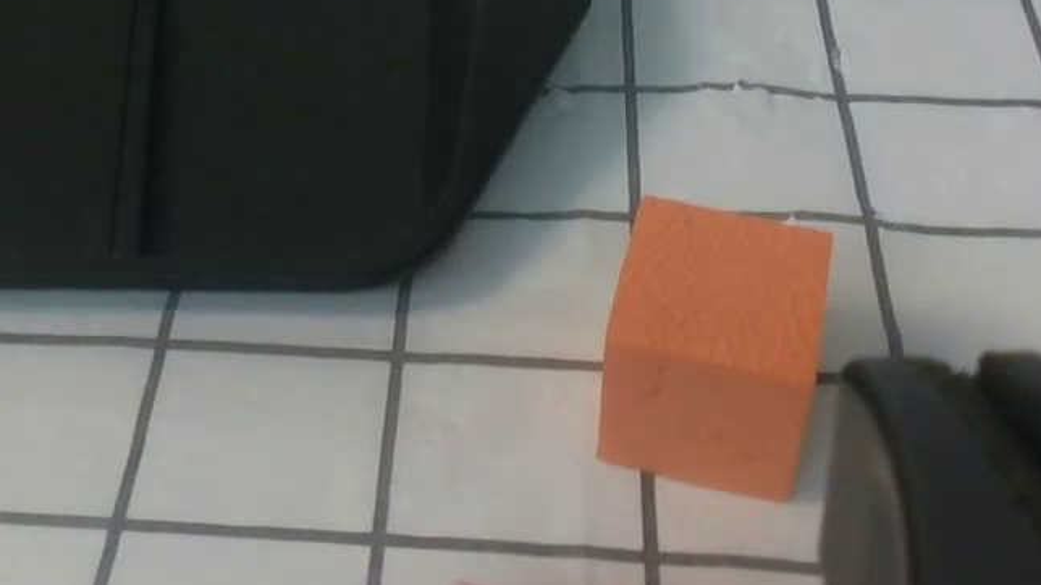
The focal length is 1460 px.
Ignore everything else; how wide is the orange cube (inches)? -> 1.3
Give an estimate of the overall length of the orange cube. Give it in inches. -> 1.9
